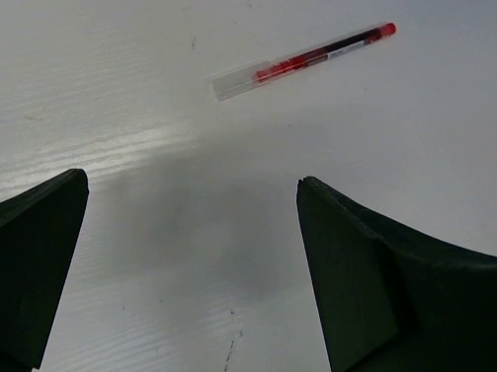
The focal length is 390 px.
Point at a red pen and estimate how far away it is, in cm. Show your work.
Pixel: (304, 60)
Opposite edges: (215, 90), (396, 27)
Apparent span = √((396 − 215)² + (90 − 27)²) = 192 px
True span ≈ 14.1 cm
Depth = focal length × true span / apparent span = 390 × 14.1 / 192 = 28.6 cm
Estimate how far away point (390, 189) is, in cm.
27.5
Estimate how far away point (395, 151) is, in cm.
27.8
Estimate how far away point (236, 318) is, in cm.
25.5
